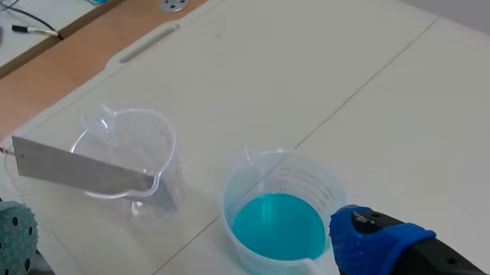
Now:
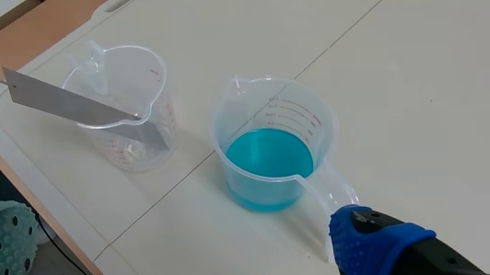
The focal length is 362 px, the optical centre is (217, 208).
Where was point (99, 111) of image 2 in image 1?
[107, 174]
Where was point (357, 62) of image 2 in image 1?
[371, 121]
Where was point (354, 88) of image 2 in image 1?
[368, 149]
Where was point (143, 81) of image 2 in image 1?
[153, 141]
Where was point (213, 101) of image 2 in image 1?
[223, 158]
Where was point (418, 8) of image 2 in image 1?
[433, 66]
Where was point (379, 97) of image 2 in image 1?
[394, 159]
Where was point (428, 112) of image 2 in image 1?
[445, 177]
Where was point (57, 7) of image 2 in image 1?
[75, 46]
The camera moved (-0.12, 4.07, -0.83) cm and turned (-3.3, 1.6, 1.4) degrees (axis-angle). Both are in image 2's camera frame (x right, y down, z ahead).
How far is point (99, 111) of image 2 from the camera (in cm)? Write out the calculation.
Same point in image 1: (107, 174)
Lens distortion: small
With the camera's turn undone = (107, 174) rotated by (3.3, -1.6, -1.4) degrees = (94, 155)
Parallax in y = 155 - 111 = 44 px
Pixels from centre = 155 - 208 = -53 px
Depth = (focal length * move down - pixels from centre * move ahead) / parallax = (362 * 4.07 - (-53) * (-0.83)) / 44 = (1473.34 - 43.99) / 44 = 1429.35 / 44 = 32.5 cm
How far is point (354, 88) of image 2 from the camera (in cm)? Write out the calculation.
Same point in image 1: (368, 149)
Lens distortion: small
With the camera's turn undone = (368, 149) rotated by (3.3, -1.6, -1.4) degrees = (356, 125)
Parallax in y = 125 - 88 = 37 px
Pixels from centre = 125 - 208 = -83 px
Depth = (focal length * move down - pixels from centre * move ahead) / parallax = (362 * 4.07 - (-83) * (-0.83)) / 37 = (1473.34 - 68.89) / 37 = 1404.45 / 37 = 38.0 cm
